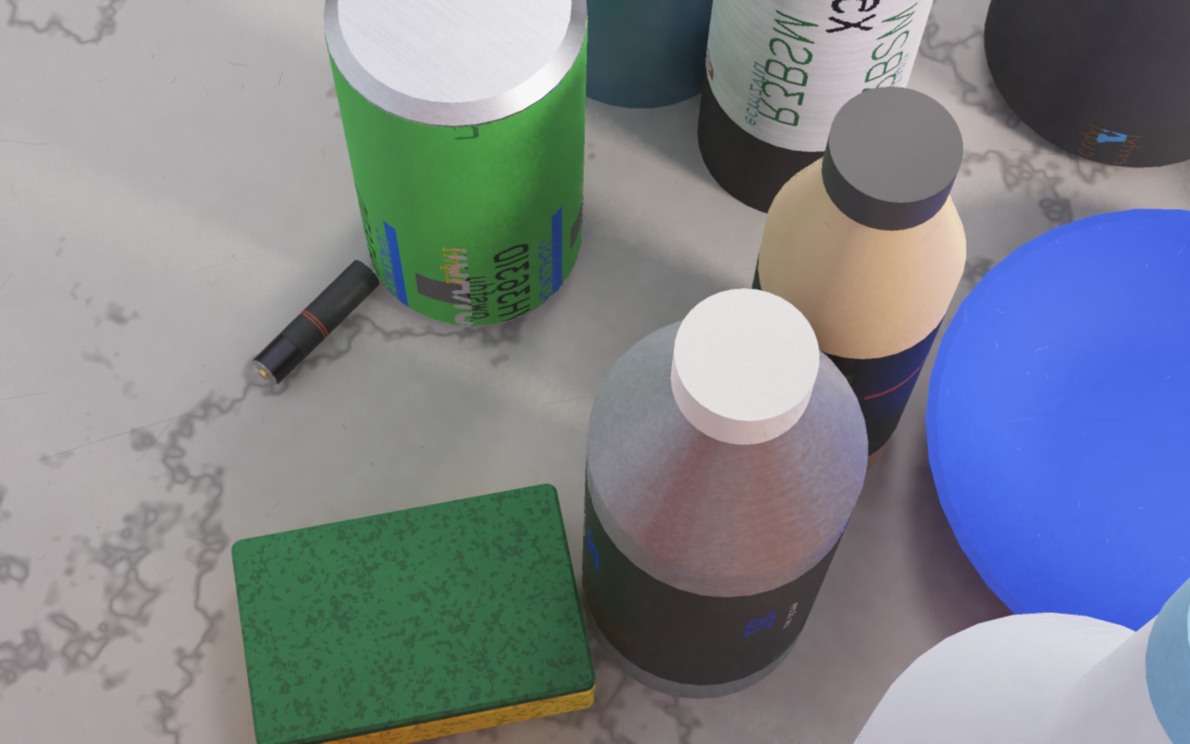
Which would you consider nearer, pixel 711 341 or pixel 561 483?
pixel 711 341

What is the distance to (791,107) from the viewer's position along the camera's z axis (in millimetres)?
523

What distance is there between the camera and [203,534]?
53.4cm

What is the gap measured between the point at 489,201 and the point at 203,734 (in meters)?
0.166

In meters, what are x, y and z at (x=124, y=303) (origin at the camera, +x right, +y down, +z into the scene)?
(-0.142, -0.021, 0.563)

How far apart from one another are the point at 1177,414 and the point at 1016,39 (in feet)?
0.404

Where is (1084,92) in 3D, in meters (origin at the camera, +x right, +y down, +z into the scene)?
(0.146, -0.083, 0.555)

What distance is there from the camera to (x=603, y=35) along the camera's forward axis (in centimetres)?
56.1

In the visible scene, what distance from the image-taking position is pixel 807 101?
0.519 meters

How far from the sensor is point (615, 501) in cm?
41.9

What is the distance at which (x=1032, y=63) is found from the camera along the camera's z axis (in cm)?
56.5

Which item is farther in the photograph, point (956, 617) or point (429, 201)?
point (956, 617)

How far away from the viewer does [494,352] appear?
0.559 m

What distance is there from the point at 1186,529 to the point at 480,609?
0.672 ft

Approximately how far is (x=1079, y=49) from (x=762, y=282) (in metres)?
0.144

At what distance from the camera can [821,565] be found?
44.1cm

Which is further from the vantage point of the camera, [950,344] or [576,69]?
[950,344]
